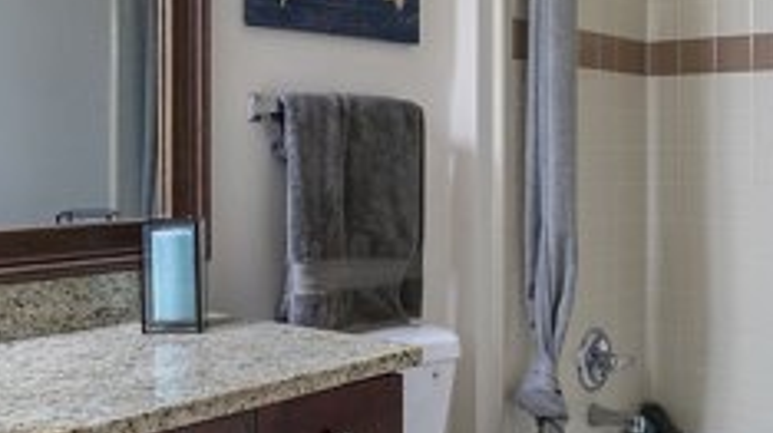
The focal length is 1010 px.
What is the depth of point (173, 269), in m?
1.64
